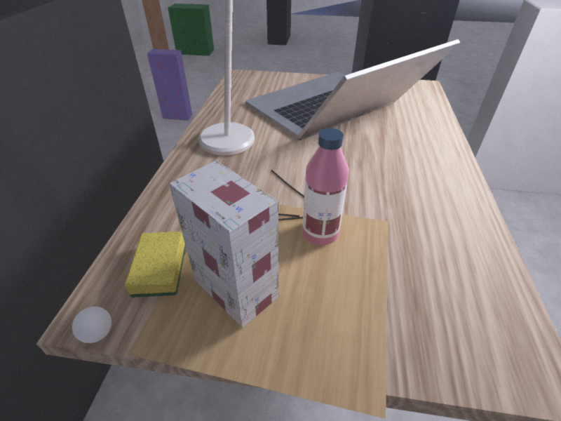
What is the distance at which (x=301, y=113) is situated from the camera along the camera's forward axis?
31.75 inches

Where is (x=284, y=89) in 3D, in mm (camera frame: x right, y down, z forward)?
(10, -312, 907)

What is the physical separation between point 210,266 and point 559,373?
400 millimetres

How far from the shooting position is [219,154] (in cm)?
69.1

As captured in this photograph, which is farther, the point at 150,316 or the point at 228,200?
the point at 150,316

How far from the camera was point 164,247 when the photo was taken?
0.480 meters

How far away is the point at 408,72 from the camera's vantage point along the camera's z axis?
2.315 ft

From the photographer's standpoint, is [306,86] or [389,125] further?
[306,86]

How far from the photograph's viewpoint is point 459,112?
2.393m

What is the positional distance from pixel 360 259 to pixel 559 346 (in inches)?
9.62

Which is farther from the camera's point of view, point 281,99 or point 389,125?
point 281,99

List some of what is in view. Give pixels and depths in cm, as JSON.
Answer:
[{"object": "ball", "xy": [92, 324], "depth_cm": 38.6}, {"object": "bottle", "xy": [325, 189], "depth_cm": 45.1}, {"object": "sponge", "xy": [156, 264], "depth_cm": 45.8}, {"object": "laptop", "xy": [346, 95], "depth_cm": 63.2}]

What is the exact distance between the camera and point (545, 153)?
63.23 inches

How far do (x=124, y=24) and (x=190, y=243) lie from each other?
88.7 centimetres

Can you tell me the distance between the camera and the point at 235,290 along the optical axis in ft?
1.225

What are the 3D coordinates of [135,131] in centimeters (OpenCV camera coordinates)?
(-46.0, -25.0, 111.5)

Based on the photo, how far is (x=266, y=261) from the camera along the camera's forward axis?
384 mm

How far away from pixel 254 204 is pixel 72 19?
77.8 centimetres
